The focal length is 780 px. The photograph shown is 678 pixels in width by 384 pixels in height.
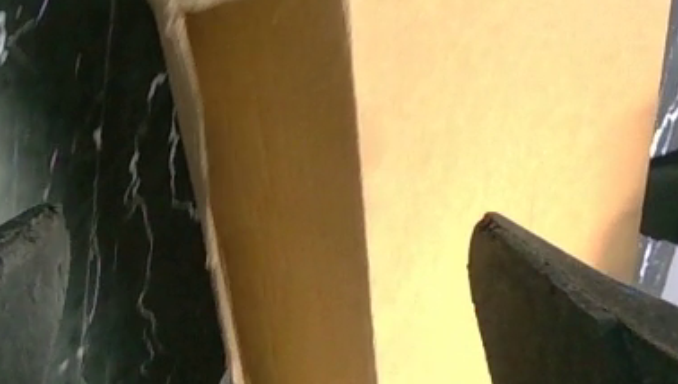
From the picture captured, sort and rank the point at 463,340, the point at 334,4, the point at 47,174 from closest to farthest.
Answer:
the point at 334,4
the point at 47,174
the point at 463,340

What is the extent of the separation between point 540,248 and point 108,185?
0.112 metres

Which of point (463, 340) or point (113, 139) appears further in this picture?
point (463, 340)

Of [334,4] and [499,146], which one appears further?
[499,146]

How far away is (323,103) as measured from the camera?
15.6 centimetres

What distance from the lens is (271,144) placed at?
6.67 inches

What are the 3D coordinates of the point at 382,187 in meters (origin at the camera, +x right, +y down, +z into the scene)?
(0.009, -0.001, 0.172)

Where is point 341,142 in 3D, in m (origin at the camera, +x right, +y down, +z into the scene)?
(0.000, -0.010, 0.160)

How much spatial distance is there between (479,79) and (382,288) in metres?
0.055

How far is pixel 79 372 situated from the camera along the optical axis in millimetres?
204

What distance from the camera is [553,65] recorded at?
0.731 ft

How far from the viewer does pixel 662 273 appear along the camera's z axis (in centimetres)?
67.8

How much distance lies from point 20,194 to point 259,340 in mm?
77

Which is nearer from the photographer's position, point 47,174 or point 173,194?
point 47,174

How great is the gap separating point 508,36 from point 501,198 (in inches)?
1.92

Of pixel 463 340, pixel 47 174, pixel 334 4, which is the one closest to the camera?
pixel 334 4

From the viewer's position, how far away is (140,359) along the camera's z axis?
0.723 ft

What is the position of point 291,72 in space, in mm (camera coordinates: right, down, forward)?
(-10, -24, 155)

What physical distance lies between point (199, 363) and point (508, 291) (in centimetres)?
14.0

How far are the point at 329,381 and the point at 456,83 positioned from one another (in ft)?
0.278

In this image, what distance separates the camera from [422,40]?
0.165m

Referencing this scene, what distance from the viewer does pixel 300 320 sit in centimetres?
20.0

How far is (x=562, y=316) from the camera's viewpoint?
0.345 feet
